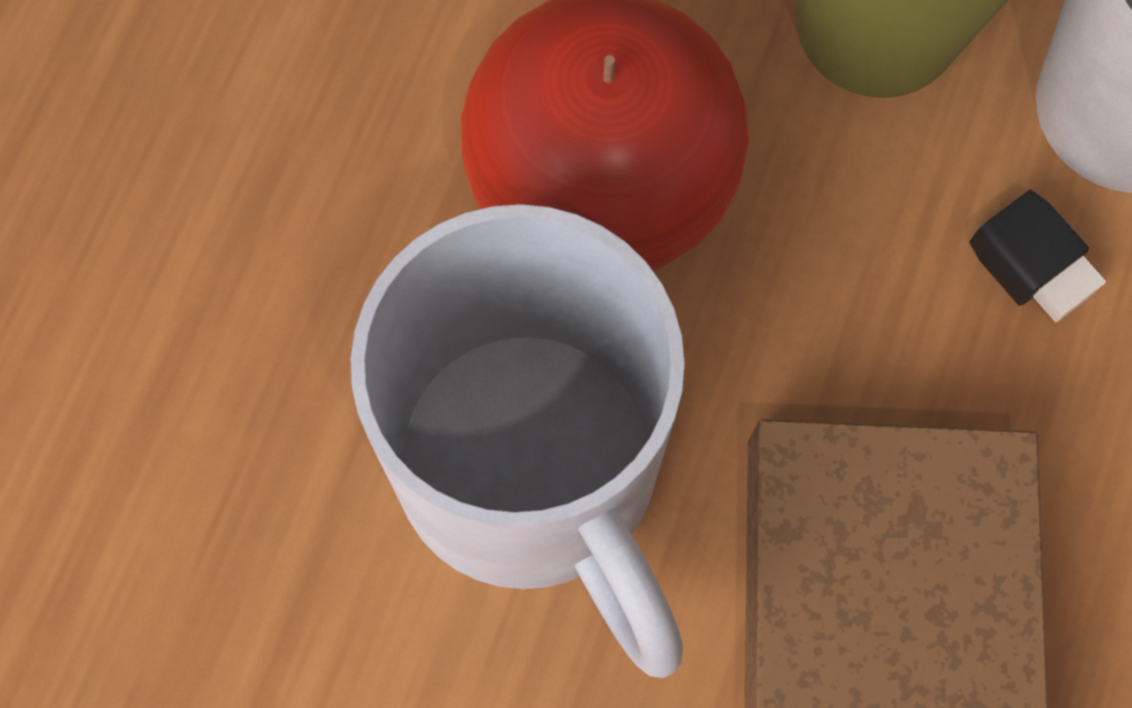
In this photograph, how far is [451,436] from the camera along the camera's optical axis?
1.468ft

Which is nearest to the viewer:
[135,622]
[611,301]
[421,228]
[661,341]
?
[661,341]

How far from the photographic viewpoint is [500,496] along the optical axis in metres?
0.443

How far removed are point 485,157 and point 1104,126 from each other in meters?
0.168

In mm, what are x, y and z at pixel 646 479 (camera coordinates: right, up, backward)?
(19, -29, -371)

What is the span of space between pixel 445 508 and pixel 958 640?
0.146 meters

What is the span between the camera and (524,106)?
407 mm

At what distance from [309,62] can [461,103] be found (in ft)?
0.156

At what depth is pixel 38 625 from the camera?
436mm

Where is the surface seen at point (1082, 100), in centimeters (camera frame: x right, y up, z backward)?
(14.0, 6.9, -43.7)

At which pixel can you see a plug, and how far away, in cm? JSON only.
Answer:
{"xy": [1036, 256], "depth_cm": 44.9}

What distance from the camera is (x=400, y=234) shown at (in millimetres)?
468

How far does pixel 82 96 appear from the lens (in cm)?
47.9

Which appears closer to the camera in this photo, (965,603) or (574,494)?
(965,603)

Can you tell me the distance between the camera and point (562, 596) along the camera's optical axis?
1.442ft

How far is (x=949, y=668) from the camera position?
407 millimetres

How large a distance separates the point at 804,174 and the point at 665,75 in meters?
0.083
